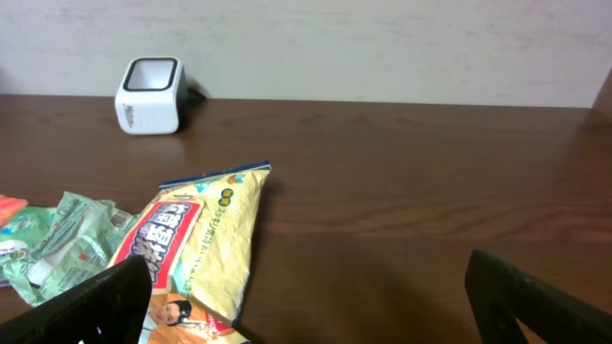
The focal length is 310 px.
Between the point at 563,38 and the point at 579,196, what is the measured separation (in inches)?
12.81

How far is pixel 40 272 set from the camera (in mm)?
219

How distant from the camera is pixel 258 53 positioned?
0.540 metres

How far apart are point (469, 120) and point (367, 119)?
178 mm

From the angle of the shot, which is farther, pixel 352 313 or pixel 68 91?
pixel 68 91

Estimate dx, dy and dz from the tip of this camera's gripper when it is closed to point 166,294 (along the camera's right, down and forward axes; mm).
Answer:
(-96, 53, 123)

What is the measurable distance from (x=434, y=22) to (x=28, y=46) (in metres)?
0.700

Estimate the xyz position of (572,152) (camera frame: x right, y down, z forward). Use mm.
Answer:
(392, -27, 448)

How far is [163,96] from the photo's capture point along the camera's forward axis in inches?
17.46

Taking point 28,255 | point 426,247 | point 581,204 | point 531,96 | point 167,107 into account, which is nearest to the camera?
point 28,255

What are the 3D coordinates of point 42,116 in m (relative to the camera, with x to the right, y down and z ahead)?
(-0.447, -0.094, 0.527)

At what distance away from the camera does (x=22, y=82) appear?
22.66 inches

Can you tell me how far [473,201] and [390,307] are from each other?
0.598ft

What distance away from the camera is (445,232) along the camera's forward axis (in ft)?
1.030

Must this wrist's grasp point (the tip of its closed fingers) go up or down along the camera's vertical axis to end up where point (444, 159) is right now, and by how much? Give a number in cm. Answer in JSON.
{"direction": "up", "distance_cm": 5.1}

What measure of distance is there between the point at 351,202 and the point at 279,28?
1.093 feet

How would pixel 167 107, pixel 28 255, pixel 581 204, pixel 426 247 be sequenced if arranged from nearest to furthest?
pixel 28 255
pixel 426 247
pixel 581 204
pixel 167 107

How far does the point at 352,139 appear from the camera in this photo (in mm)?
469

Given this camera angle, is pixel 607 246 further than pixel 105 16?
No

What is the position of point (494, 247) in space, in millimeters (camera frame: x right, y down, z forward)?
(186, 75, 298)

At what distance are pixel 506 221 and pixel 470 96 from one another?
33.6 centimetres

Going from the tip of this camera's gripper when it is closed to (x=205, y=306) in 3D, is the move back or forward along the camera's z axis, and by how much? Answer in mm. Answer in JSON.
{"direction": "forward", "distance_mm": 129}

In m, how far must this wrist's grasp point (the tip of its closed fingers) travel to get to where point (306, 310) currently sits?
0.168

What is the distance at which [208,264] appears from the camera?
0.787 ft

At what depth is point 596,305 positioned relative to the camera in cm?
25.0

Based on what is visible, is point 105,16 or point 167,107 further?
point 105,16

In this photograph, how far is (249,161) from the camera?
41.7cm
